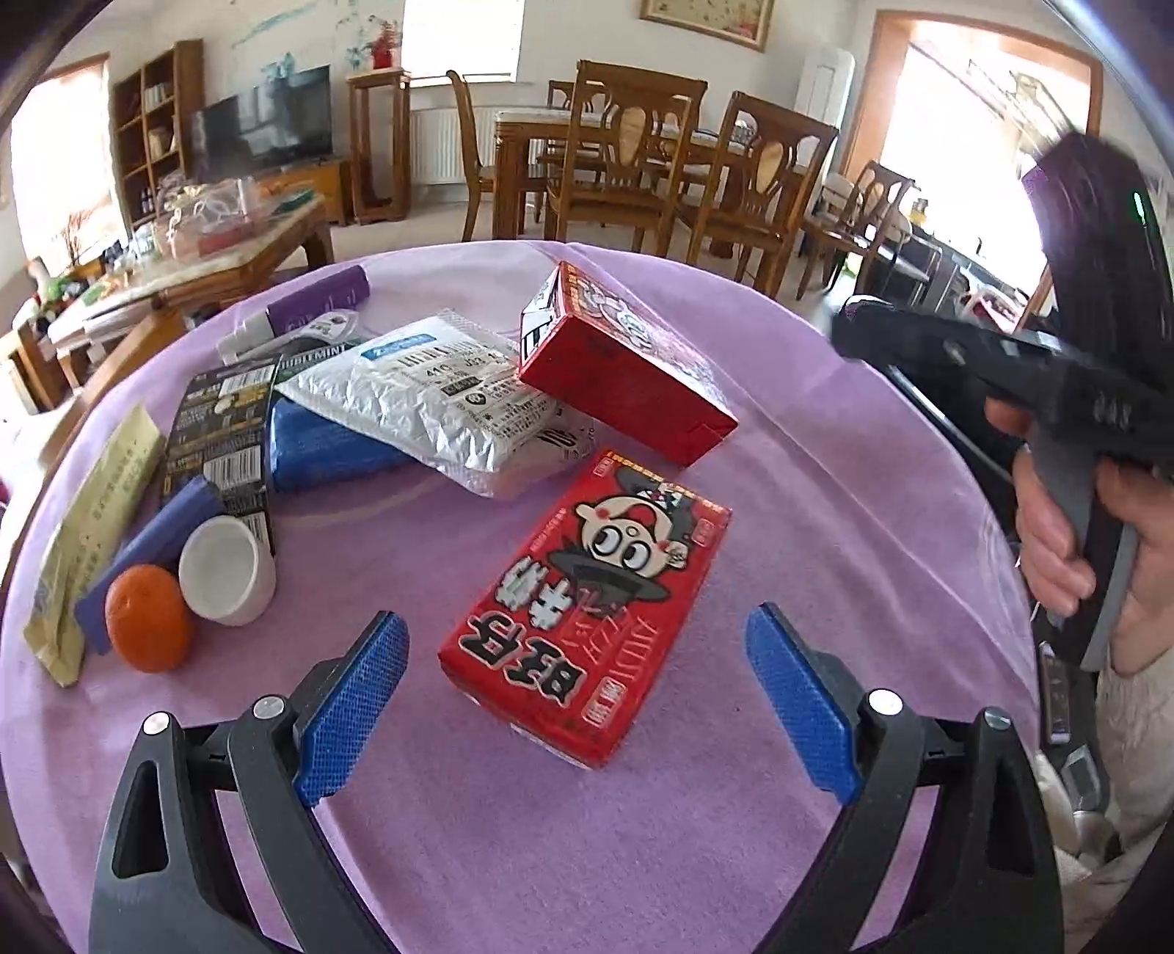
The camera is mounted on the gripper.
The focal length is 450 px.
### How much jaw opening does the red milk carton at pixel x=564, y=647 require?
Roughly 1.8 inches.

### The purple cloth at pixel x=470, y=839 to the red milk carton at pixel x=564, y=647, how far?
2.4 inches or so.

